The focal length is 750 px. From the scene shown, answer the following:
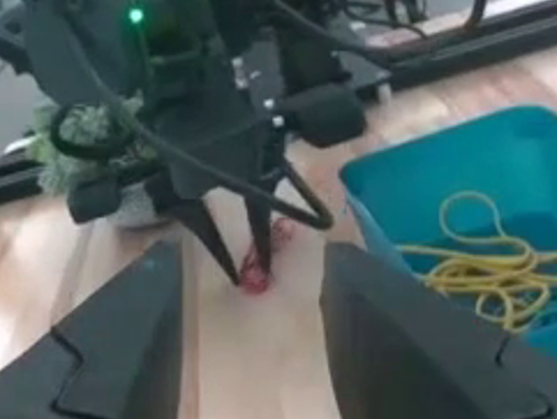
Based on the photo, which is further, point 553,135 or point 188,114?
point 553,135

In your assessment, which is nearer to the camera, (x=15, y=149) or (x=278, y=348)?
(x=278, y=348)

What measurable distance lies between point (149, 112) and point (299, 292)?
0.497ft

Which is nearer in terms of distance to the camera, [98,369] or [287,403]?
[98,369]

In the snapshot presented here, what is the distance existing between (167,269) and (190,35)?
1.045 ft

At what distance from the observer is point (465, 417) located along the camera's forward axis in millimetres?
68

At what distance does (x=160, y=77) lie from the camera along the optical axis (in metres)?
0.39

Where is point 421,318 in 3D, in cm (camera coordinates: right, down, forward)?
(1.5, 1.1, 8.4)

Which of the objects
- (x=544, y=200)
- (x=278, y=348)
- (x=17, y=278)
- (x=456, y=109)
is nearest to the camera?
(x=278, y=348)

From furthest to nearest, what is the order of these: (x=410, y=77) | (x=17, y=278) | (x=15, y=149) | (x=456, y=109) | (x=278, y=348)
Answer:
(x=15, y=149) → (x=410, y=77) → (x=456, y=109) → (x=17, y=278) → (x=278, y=348)

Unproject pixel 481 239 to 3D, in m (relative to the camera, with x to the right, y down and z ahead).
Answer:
(0.114, 0.016, 0.450)

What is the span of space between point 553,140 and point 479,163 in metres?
0.04

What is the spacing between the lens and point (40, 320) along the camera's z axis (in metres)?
0.51

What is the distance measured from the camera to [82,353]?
70mm

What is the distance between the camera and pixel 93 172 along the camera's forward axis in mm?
502

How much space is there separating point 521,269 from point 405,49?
1.208 feet

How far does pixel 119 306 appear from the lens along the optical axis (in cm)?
8.2

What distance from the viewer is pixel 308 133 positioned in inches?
17.78

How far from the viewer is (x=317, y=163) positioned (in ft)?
2.02

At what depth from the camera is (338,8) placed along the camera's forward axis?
0.69m

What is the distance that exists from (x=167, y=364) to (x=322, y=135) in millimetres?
374

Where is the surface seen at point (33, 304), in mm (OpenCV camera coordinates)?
(-176, 68, 531)

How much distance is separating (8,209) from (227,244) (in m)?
0.28
